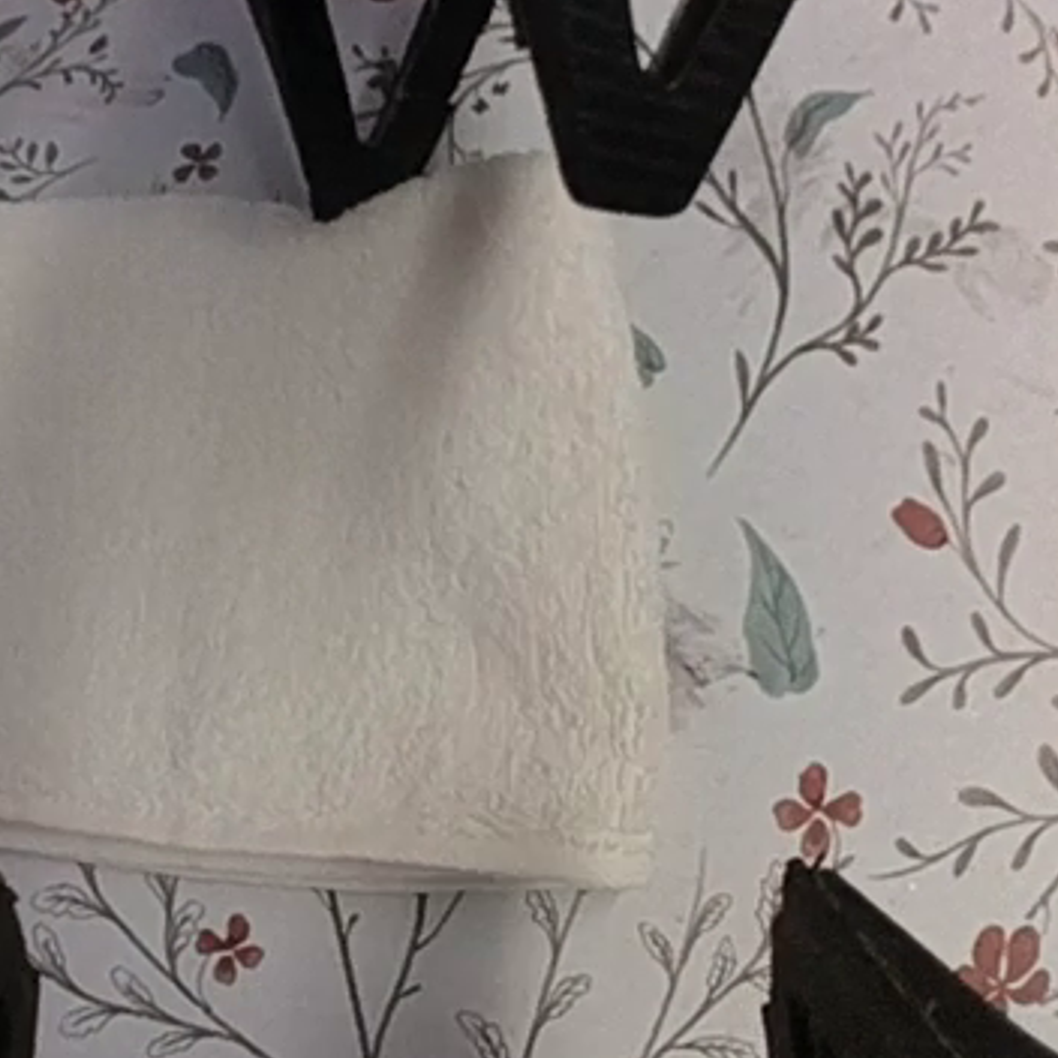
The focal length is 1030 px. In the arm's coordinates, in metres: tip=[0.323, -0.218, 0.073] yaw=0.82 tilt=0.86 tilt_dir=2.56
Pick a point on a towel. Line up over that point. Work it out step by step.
Towel: pixel (196, 536)
Spot straight below the gripper: (482, 891)
Offset right in the picture ≈ -0.052 m
Offset up in the picture ≈ 0.063 m
Picture right, in the arm's axes = (cos(yaw), sin(yaw)) = (cos(0.82), sin(0.82)) = (0.682, 0.731)
Picture up, in the arm's axes = (-sin(yaw), cos(yaw)) = (-0.731, 0.682)
Move = offset right × picture right + offset up × picture up = -0.052 × (0.682, 0.731) + 0.063 × (-0.731, 0.682) = (-0.082, 0.005) m
New position = tip + move = (0.323, -0.218) + (-0.082, 0.005) = (0.241, -0.213) m
Distance to move = √((-0.082)² + 0.005²) = 0.082 m
Lined up to begin with (within 0.02 m)? 0.082 ≥ 0.02, so no
